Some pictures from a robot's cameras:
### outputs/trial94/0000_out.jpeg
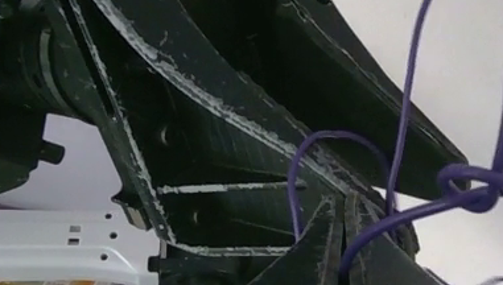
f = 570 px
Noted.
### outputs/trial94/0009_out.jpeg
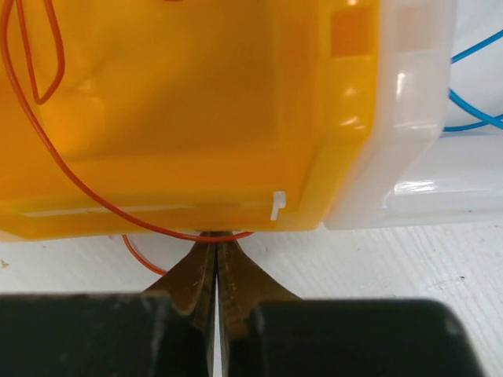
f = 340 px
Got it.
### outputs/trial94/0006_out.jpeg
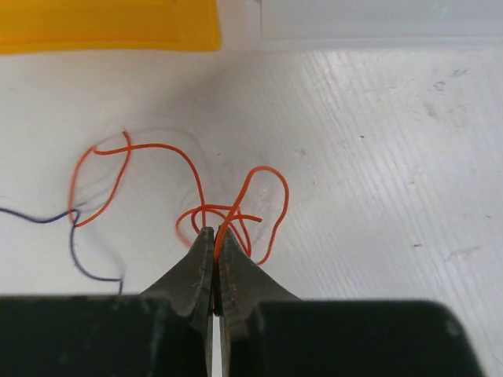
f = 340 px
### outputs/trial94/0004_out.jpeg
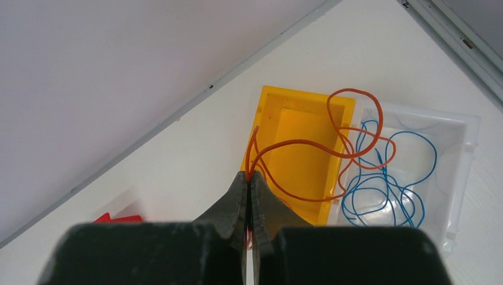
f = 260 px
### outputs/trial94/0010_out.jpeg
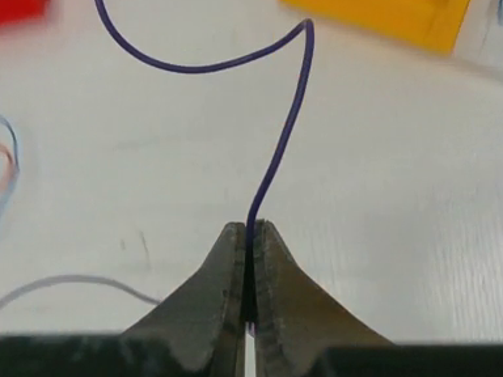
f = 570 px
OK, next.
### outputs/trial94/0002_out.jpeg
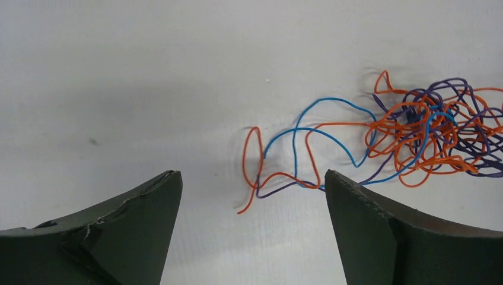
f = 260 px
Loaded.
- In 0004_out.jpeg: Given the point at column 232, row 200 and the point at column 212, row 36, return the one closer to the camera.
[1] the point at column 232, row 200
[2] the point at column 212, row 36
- 1
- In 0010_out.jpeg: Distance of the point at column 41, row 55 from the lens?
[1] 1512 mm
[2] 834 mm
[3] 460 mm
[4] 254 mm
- 3
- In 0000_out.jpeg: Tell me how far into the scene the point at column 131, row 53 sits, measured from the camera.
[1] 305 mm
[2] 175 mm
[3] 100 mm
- 2
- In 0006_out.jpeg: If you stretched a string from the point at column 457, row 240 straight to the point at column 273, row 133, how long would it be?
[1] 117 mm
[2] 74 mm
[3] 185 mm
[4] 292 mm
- 1
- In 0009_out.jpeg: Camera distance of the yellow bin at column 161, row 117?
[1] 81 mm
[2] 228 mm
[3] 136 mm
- 3
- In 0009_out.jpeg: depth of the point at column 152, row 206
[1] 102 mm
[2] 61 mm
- 1
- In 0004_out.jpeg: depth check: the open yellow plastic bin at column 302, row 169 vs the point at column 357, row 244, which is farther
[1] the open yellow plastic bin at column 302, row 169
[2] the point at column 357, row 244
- 1
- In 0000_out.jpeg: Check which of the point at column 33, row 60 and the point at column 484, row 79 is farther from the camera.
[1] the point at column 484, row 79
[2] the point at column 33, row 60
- 1
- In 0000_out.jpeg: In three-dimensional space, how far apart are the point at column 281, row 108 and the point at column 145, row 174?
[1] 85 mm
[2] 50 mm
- 2
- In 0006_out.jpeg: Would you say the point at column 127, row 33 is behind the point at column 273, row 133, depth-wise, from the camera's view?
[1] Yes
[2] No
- 2
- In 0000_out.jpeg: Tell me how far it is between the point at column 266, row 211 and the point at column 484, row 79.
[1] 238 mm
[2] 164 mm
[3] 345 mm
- 3
